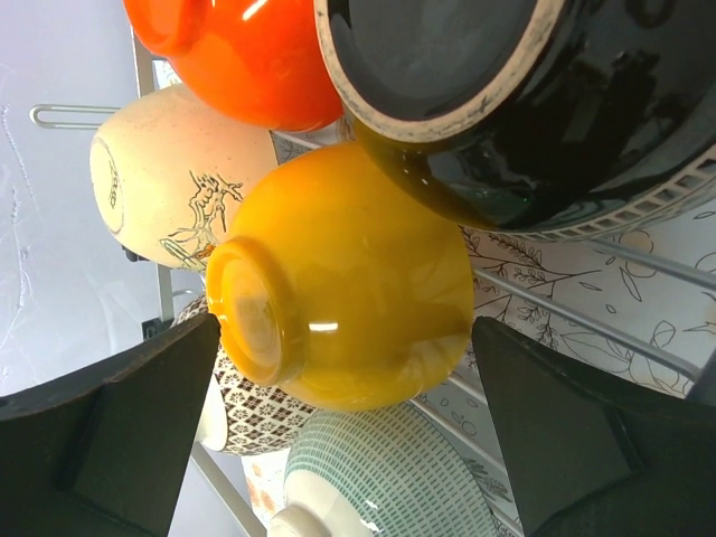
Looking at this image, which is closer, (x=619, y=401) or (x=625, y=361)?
(x=619, y=401)

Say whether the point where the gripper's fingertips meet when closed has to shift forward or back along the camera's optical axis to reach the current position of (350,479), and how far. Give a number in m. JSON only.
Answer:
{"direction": "forward", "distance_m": 0.021}

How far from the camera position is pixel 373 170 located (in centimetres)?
14.0

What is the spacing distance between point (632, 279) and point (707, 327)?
26 mm

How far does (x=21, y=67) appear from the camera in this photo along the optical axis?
347mm

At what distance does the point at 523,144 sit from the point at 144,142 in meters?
0.18

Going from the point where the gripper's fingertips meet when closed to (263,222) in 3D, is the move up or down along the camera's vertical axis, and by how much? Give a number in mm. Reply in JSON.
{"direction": "up", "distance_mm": 34}

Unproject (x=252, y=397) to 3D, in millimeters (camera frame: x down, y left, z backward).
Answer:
(64, 49, -223)

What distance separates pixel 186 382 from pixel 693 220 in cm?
16.2

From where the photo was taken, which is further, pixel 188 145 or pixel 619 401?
pixel 188 145

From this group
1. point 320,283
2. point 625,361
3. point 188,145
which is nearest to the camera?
point 320,283

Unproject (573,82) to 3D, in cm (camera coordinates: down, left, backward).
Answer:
(-2.8, -3.3, -6.4)

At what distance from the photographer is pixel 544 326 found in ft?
0.60

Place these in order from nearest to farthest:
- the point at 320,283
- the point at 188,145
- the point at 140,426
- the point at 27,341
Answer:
the point at 140,426, the point at 320,283, the point at 188,145, the point at 27,341

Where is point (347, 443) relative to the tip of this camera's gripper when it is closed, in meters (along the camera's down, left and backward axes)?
(0.052, -0.001, -0.030)

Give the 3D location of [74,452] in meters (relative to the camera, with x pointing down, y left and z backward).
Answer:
(0.031, 0.048, -0.075)

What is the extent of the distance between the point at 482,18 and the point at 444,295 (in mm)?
89

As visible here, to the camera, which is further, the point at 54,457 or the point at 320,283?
the point at 320,283

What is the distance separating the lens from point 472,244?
7.76 inches

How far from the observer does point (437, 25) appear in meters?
0.07

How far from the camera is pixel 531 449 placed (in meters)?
0.10

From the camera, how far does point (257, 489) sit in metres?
0.47

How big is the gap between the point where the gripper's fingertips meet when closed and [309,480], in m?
0.08

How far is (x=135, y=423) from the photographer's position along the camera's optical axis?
0.313 ft

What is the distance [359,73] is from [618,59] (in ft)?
0.14

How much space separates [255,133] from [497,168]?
0.501 ft

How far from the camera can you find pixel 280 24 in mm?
133
